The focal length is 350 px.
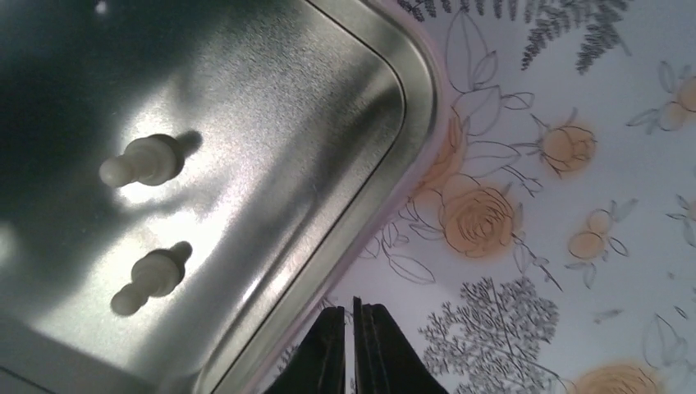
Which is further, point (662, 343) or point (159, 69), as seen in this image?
point (662, 343)

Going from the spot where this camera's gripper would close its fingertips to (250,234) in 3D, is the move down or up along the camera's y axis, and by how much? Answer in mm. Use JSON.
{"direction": "up", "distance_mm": 21}

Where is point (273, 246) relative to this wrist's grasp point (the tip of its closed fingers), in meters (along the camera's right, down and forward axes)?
(-0.030, -0.016, 0.037)

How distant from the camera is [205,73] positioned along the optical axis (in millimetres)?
115

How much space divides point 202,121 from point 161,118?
0.045 feet

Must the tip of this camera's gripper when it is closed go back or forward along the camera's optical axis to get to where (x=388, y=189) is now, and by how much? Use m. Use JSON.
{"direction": "forward", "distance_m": 0.032}

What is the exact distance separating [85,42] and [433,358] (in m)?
0.170

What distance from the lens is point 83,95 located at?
11.6cm

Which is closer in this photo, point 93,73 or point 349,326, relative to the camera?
point 93,73

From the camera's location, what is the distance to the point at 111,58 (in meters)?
0.113

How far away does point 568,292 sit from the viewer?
13.8 centimetres

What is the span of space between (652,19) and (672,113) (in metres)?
0.032

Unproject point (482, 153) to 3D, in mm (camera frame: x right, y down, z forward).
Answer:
(47, -17, 124)

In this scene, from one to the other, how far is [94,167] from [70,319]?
65mm

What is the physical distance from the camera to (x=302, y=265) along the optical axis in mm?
135

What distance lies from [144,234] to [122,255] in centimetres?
1.3

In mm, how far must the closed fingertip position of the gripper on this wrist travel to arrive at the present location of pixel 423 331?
58

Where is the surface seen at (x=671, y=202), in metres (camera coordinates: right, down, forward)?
(0.119, 0.001, 0.128)

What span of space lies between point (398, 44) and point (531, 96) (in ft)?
0.159

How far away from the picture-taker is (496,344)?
144 mm

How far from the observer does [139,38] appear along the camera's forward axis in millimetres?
111

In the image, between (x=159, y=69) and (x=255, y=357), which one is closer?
(x=159, y=69)

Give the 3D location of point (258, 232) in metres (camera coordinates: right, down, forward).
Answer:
(-0.034, 0.012, 0.131)

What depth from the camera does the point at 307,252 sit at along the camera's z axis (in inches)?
5.27

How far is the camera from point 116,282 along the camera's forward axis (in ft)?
0.442
